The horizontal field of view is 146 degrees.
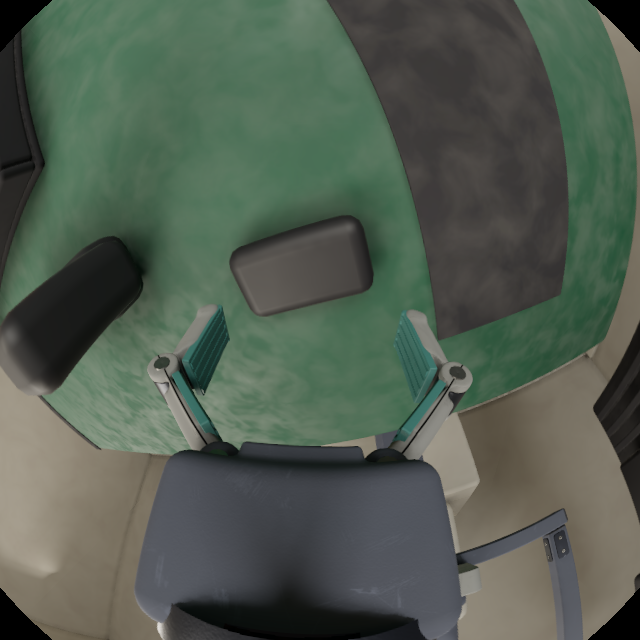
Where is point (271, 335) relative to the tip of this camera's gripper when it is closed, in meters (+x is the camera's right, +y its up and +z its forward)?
(-0.040, -0.012, 0.095)

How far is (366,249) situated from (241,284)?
0.091 meters

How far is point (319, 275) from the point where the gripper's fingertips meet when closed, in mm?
46

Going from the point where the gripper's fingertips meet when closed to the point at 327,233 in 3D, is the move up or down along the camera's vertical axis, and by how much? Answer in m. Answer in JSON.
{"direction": "up", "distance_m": 0.057}

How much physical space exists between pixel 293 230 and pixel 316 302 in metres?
0.055

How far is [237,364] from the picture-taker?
25.5 centimetres

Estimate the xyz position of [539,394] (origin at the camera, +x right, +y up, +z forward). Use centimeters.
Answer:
(170.9, -58.0, 136.8)

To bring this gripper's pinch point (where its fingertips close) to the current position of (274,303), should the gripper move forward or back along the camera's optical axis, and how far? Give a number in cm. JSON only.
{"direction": "forward", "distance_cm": 4.5}

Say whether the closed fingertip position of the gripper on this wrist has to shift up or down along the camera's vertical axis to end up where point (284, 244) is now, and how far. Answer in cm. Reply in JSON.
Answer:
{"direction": "up", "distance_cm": 5.1}

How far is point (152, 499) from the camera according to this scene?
5.989 feet

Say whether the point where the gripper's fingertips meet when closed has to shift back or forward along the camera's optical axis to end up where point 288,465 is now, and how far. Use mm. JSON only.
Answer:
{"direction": "back", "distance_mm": 85}

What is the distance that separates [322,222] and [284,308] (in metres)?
0.068

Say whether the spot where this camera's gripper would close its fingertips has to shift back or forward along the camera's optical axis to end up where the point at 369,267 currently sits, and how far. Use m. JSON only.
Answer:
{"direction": "forward", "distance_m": 0.033}

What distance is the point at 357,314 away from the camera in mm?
216

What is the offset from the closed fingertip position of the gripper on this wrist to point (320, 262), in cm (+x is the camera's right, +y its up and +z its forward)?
(0.5, 4.0, 2.6)

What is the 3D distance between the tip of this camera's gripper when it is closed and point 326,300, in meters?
0.051

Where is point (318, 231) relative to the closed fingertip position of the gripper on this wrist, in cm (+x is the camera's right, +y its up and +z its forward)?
(0.4, 5.9, 1.7)

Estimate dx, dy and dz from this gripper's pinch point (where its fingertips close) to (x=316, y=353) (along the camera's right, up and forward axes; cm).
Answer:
(0.1, -3.0, 10.7)

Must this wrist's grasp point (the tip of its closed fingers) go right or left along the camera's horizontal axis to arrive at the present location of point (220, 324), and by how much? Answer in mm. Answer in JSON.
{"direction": "left", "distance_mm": 48}

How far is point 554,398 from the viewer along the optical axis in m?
1.267
